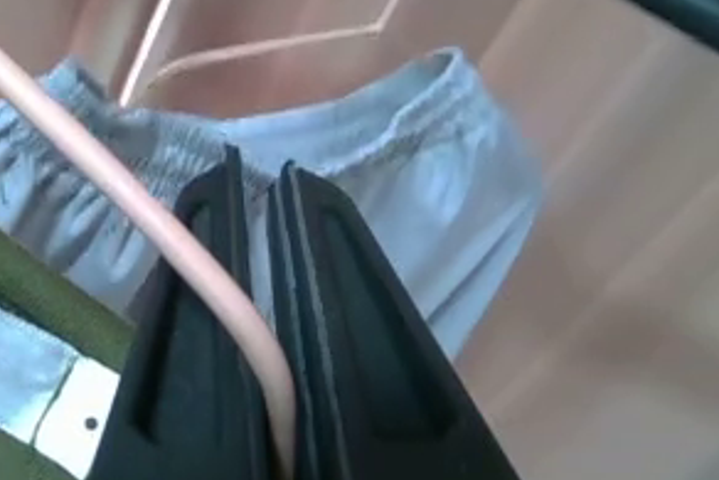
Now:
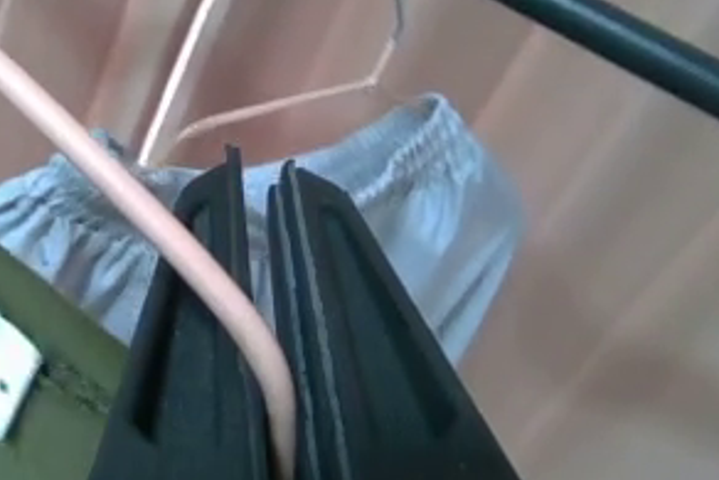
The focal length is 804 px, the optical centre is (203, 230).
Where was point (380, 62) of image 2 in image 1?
[388, 7]
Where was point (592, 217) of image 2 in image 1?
[593, 172]
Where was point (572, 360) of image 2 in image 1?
[564, 319]
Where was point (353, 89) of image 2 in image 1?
[355, 34]
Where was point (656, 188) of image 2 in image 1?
[662, 142]
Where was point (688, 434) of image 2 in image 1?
[678, 395]
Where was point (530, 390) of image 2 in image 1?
[519, 348]
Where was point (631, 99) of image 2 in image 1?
[643, 48]
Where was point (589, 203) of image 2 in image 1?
[592, 157]
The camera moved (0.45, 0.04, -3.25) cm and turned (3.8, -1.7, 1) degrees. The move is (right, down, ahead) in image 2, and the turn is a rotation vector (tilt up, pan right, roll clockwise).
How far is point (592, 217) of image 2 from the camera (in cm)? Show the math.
Match in image 1: (593, 172)
Lens distortion: small
With the camera's turn undone = (593, 172) rotated by (-3.8, 1.7, -1) degrees = (621, 218)
Shift in x = 621 - 592 = 29 px
Pixels from centre = 621 - 203 = 418 px
Depth = (focal length · move right - pixels from centre · move ahead) / shift = (804 · 0.45 - 418 · (-3.25)) / 29 = (361.8 - (-1358.5)) / 29 = 1720.3 / 29 = 59.3 cm
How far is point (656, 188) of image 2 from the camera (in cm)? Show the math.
Match in image 1: (662, 142)
Lens distortion: small
With the camera's turn undone = (662, 142) rotated by (-3.8, 1.7, -1) degrees = (690, 186)
Shift in x = 690 - 656 = 34 px
Pixels from centre = 690 - 203 = 487 px
Depth = (focal length · move right - pixels from centre · move ahead) / shift = (804 · 0.45 - 487 · (-3.25)) / 34 = (361.8 - (-1582.75)) / 34 = 1944.55 / 34 = 57.2 cm
